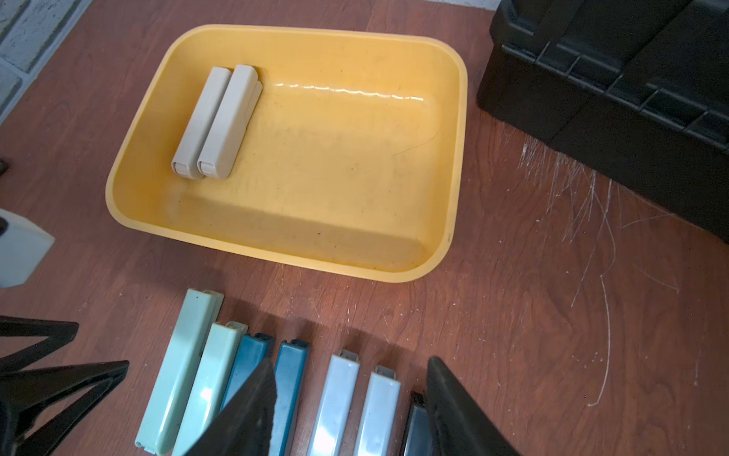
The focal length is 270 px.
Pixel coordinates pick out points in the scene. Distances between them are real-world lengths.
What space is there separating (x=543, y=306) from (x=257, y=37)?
43.0 cm

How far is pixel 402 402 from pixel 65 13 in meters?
0.85

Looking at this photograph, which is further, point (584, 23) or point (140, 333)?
point (140, 333)

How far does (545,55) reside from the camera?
23.1cm

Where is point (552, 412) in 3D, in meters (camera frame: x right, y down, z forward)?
(0.172, 0.158, 0.252)

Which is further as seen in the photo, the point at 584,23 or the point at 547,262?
the point at 547,262

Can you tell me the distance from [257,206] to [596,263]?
375mm

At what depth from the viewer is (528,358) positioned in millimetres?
264

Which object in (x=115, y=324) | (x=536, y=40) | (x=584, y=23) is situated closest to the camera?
(x=584, y=23)

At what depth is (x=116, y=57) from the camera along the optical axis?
40.4 centimetres

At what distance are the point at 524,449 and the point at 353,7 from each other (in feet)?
1.81

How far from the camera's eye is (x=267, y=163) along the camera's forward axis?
1.092 feet

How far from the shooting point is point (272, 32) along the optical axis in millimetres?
311

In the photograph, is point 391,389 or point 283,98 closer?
point 391,389

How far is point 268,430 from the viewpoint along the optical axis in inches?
3.14

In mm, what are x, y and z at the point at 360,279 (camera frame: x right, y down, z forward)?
(-5, 52, 293)

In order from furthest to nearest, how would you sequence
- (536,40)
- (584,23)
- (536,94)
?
1. (536,94)
2. (536,40)
3. (584,23)

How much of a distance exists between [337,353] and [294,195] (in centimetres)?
17.4

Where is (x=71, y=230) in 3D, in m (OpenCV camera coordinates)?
(-0.373, 0.003, 0.323)

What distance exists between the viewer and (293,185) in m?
0.32

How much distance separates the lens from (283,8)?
0.41 m

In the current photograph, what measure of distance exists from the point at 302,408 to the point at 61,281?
1.065 ft

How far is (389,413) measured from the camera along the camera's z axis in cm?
22.5
